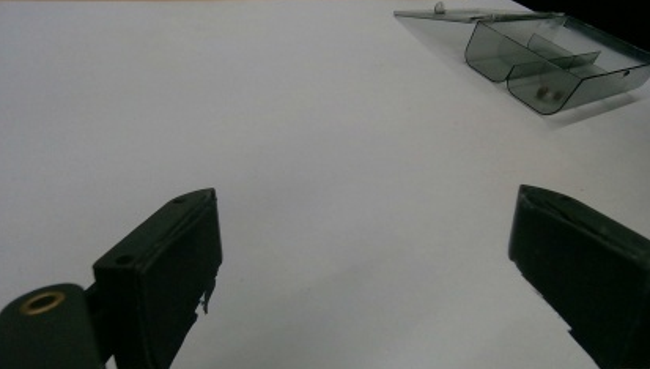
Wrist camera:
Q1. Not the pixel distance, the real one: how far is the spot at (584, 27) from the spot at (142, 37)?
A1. 505 millimeters or so.

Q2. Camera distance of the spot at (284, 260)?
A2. It's 171 millimeters away.

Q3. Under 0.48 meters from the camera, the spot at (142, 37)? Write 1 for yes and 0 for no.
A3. 1

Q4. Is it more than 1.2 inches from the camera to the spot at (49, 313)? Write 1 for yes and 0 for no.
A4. 1

